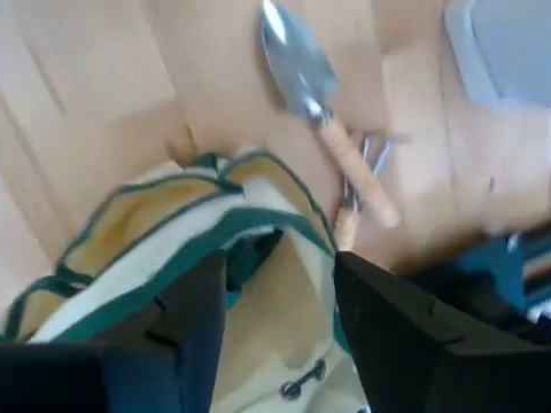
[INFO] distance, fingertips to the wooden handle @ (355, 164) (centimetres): 17
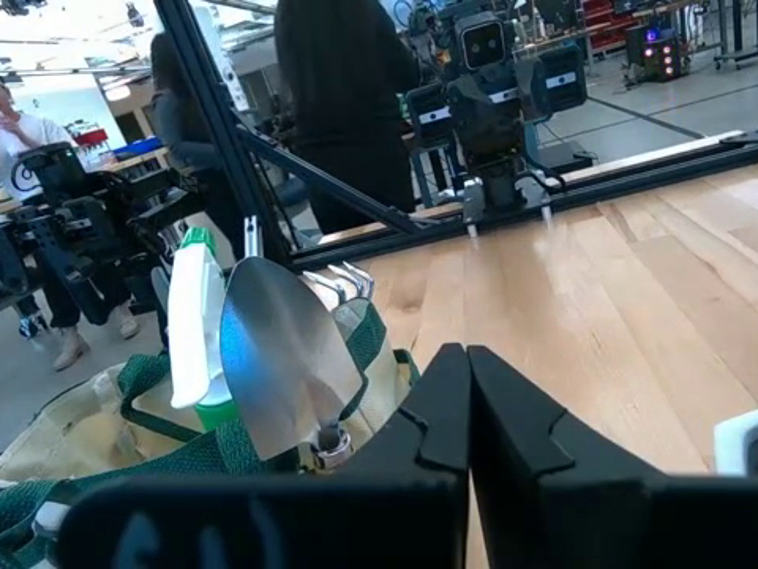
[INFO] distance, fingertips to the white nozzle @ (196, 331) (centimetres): 13
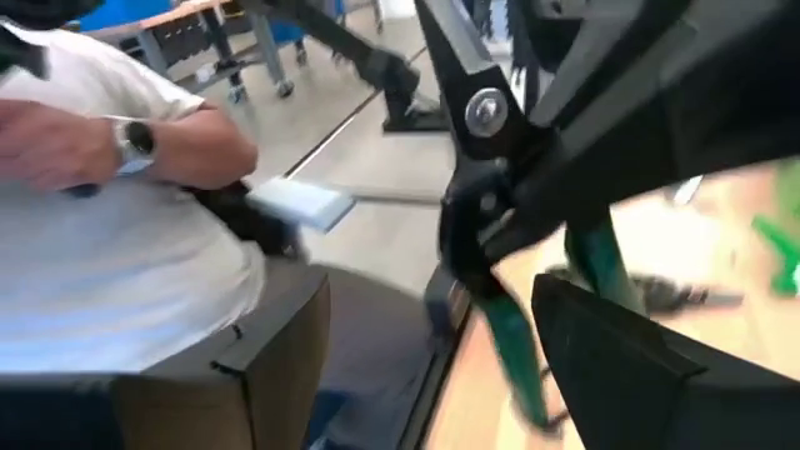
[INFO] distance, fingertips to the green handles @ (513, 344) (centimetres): 3
